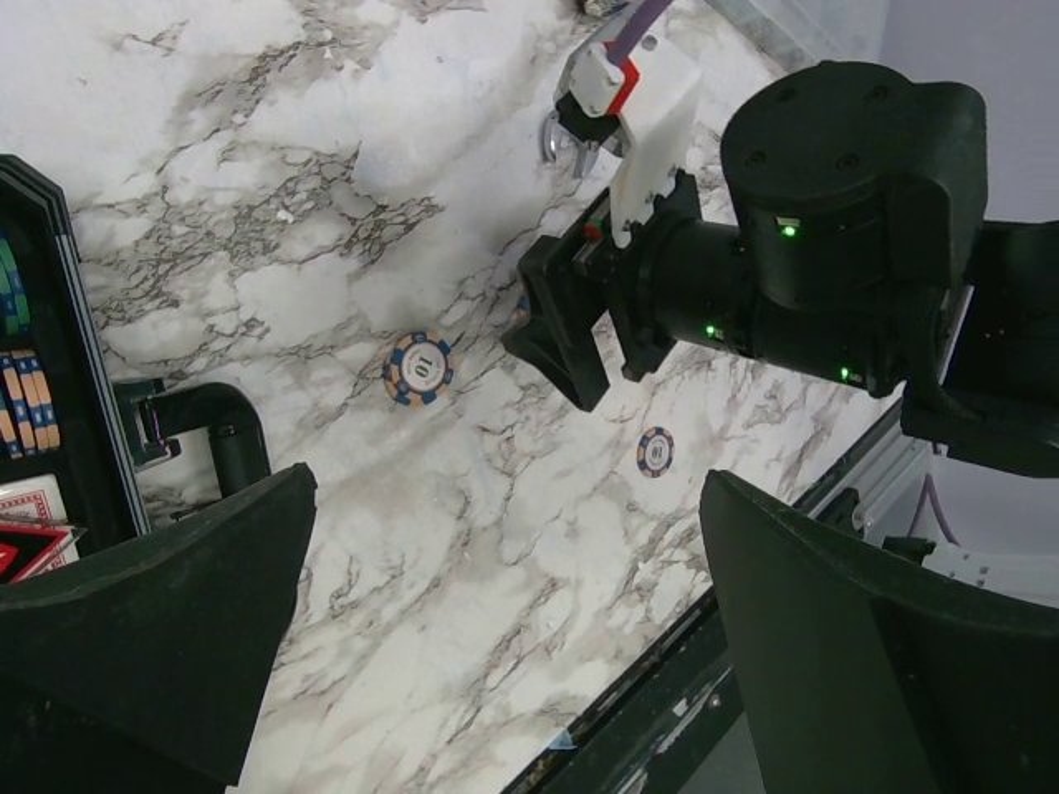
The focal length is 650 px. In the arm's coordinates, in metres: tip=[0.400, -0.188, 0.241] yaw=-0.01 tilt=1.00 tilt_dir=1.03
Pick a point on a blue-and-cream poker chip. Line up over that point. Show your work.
Blue-and-cream poker chip: at (417, 371)
Spot straight below the gripper: (258, 425)
Error right in the picture ≈ 0.091 m
Error up in the picture ≈ 0.025 m
Picture right, in the arm's axes = (cos(yaw), sin(yaw)) = (cos(-0.01), sin(-0.01)) = (1.000, -0.010)
Picture up, in the arm's axes = (-sin(yaw), cos(yaw)) = (0.010, 1.000)
Move = error right * picture right + error up * picture up = 0.091 * (1.000, -0.010) + 0.025 * (0.010, 1.000) = (0.091, 0.024) m
New position = tip + move = (0.400, -0.188) + (0.091, 0.024) = (0.491, -0.164) m
Distance to move = sqrt(0.091^2 + 0.024^2) = 0.094 m
Lined up before moving (within 0.02 m)? 0.094 >= 0.02, so no
